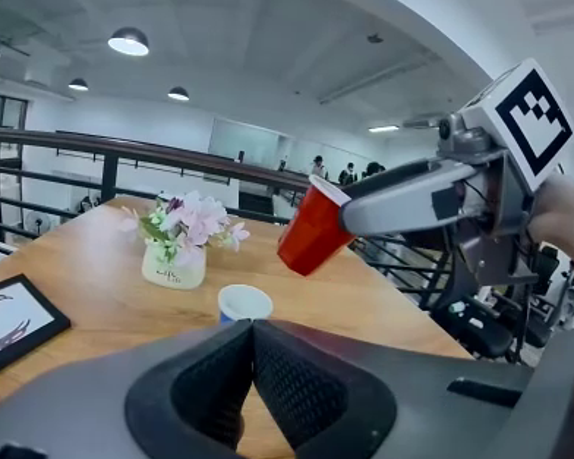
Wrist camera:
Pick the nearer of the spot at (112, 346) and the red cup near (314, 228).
The red cup near (314, 228)
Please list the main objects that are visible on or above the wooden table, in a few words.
Flowers in a vase, two cups, a framed picture, robotic grippers.
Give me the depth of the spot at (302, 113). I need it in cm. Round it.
542 cm
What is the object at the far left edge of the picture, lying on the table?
It is a picture in a black frame.
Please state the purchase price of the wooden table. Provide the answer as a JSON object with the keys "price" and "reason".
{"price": null, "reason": "The price of the table cannot be determined from the photo."}
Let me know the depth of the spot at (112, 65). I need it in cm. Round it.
343 cm
